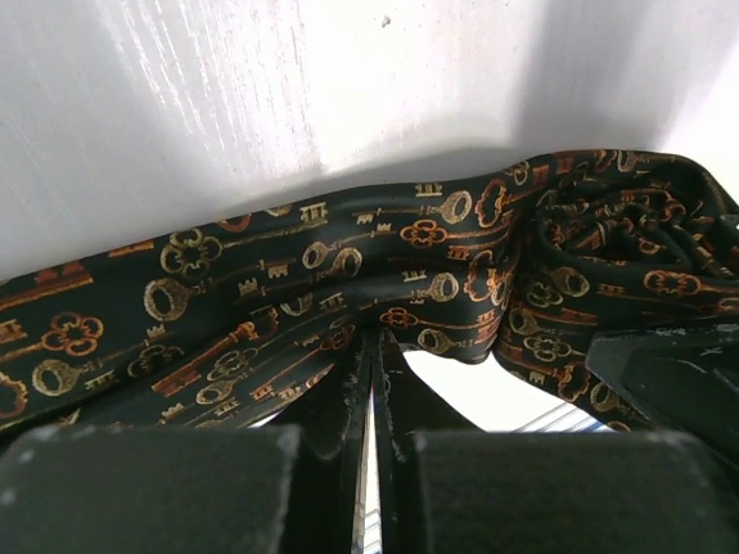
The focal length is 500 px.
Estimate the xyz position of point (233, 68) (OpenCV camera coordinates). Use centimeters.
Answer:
(-2.3, -3.5, 8.4)

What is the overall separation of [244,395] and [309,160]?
6.1 cm

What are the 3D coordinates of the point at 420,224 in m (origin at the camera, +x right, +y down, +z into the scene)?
(0.012, -0.013, 0.120)

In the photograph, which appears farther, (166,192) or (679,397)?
(679,397)

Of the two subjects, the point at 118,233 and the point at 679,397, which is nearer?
the point at 118,233

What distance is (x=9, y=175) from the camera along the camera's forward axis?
0.079 m

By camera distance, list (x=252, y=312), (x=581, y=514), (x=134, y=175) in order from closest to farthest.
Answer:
(x=581, y=514) < (x=134, y=175) < (x=252, y=312)

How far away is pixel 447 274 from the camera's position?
0.125 metres

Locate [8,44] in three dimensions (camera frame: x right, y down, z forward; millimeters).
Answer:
(-50, -32, 68)

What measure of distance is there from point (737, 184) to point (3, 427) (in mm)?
264

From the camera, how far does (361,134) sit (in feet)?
0.345

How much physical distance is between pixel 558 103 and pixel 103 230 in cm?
11.0

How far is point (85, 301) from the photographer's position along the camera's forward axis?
0.093 m

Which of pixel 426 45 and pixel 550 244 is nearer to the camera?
pixel 426 45

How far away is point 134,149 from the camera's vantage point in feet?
0.280

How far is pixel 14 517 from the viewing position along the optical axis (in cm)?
3.0

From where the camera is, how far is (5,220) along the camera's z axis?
8.2 cm

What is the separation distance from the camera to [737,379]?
0.104 metres

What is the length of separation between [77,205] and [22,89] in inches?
0.81

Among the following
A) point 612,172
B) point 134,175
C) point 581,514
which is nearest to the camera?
point 581,514

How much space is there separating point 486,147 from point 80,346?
0.333ft

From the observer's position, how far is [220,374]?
0.116 meters

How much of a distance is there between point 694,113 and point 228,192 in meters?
0.152
